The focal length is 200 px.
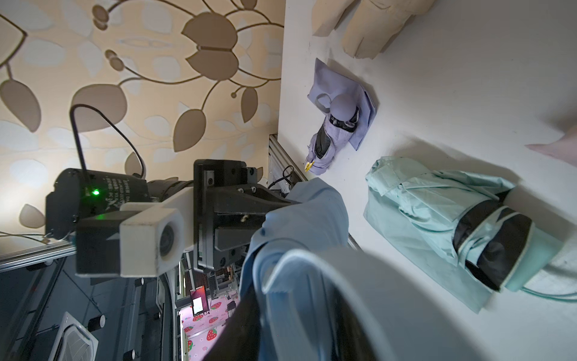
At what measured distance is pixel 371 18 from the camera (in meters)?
0.24

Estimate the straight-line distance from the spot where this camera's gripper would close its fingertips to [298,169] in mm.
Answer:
491

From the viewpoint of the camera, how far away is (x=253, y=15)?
21.97 inches

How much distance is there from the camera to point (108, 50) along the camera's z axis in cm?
47.7

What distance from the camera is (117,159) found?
609 mm

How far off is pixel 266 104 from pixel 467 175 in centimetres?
62.1

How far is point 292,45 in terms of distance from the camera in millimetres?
504

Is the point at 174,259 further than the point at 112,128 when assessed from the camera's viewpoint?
No

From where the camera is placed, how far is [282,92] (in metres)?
0.61

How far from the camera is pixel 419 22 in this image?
0.23 metres

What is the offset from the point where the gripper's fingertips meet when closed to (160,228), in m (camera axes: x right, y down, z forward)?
(-0.090, -0.018, 0.040)

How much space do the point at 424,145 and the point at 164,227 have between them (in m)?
0.28

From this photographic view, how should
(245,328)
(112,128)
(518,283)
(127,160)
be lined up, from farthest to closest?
(127,160) > (112,128) > (518,283) > (245,328)

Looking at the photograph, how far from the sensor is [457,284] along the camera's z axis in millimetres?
234

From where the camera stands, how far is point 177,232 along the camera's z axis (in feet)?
0.52

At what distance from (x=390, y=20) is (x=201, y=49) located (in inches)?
19.96

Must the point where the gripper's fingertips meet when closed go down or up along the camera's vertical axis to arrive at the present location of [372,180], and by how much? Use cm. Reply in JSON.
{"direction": "up", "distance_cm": 4.6}

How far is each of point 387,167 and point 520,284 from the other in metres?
0.15

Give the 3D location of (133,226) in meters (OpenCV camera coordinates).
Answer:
(-0.100, 0.029, 0.127)

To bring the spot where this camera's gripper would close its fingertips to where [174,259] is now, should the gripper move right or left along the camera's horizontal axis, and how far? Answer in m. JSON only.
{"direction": "left", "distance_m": 0.087}

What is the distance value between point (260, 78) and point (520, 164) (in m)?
0.64

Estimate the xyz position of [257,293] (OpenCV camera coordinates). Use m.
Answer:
(-0.014, 0.041, 0.077)

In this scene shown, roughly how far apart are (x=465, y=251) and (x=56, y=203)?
15.67 inches

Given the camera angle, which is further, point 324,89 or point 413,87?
point 324,89

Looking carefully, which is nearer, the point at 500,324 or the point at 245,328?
the point at 245,328

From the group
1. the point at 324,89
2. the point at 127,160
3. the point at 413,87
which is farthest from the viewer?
the point at 127,160

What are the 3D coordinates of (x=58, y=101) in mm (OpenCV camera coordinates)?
(-568, -169, 489)
